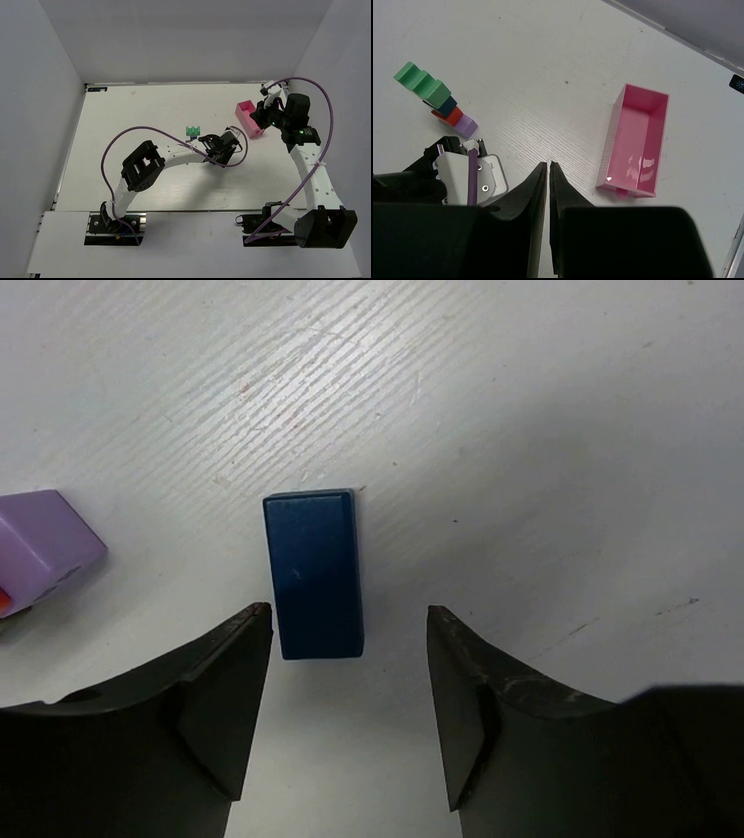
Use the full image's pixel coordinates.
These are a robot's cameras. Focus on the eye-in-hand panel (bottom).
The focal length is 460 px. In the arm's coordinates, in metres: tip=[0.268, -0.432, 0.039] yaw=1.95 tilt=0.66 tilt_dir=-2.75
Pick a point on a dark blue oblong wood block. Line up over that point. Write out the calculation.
Dark blue oblong wood block: pixel (312, 571)
Going straight down, the gripper lands at: (348, 604)
Gap right in the picture: about -0.012 m
Gap up in the picture: about 0.011 m
Picture right, in the arm's axes = (cos(yaw), sin(yaw)) = (cos(1.95), sin(1.95)) = (-0.370, 0.929)
Picture up, in the arm's axes = (-sin(yaw), cos(yaw)) = (-0.929, -0.370)
Move = gap right * picture right + gap up * picture up = -0.012 * (-0.370, 0.929) + 0.011 * (-0.929, -0.370) = (-0.006, -0.015) m
New position = tip + move = (0.268, -0.432) + (-0.006, -0.015) = (0.262, -0.447) m
Distance to move = sqrt((-0.006)^2 + (-0.015)^2) = 0.016 m
Already lined up (within 0.02 m)? 0.016 < 0.02, so yes
